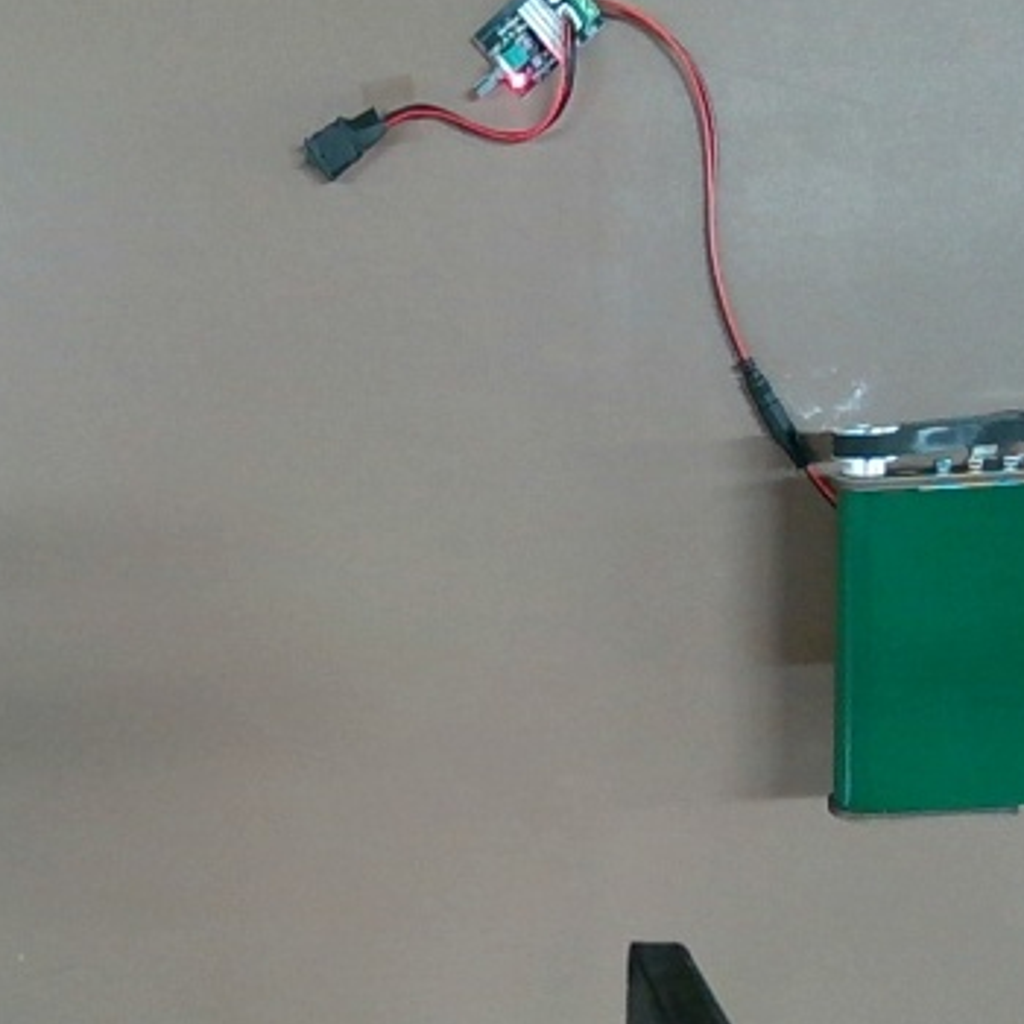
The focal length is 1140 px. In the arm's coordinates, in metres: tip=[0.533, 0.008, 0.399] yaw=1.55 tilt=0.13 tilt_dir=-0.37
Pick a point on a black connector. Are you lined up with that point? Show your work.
Black connector: pixel (334, 150)
Going straight down, the gripper lands at: (387, 496)
Offset right in the image ≈ -0.020 m
Offset up in the image ≈ 0.164 m
Image right, in the arm's axes = (cos(yaw), sin(yaw)) = (cos(1.55), sin(1.55)) = (0.021, 1.000)
Image up, in the arm's axes = (-sin(yaw), cos(yaw)) = (-1.000, 0.021)
Move = offset right · image right + offset up · image up = -0.020 · (0.021, 1.000) + 0.164 · (-1.000, 0.021) = (-0.164, -0.017) m
New position = tip + move = (0.533, 0.008) + (-0.164, -0.017) = (0.369, -0.009) m
Distance to move = √((-0.164)² + (-0.017)²) = 0.165 m
Lined up (within 0.02 m)? 0.165 ≥ 0.02, so no
